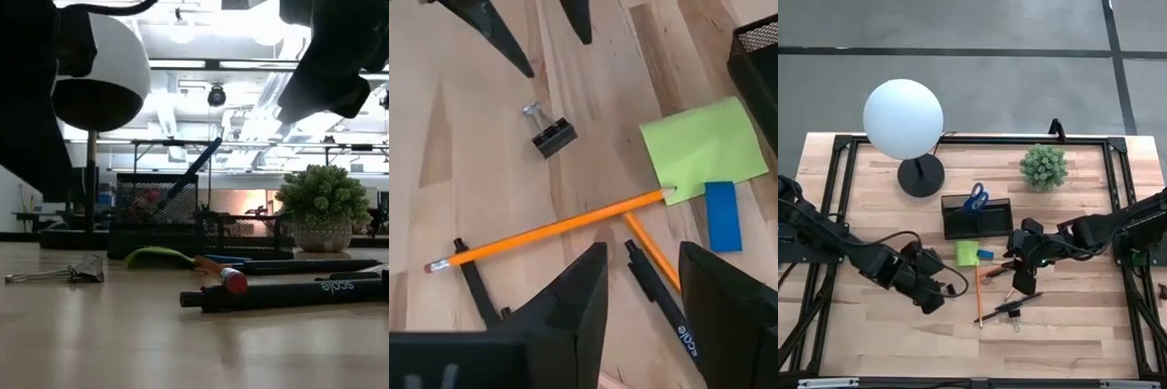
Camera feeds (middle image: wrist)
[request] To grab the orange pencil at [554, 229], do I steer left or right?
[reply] left
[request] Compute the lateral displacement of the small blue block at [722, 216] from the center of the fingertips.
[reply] right by 6.0 cm
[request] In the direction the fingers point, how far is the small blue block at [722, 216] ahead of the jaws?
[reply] 11.9 cm
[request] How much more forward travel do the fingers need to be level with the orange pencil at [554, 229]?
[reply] 12.8 cm
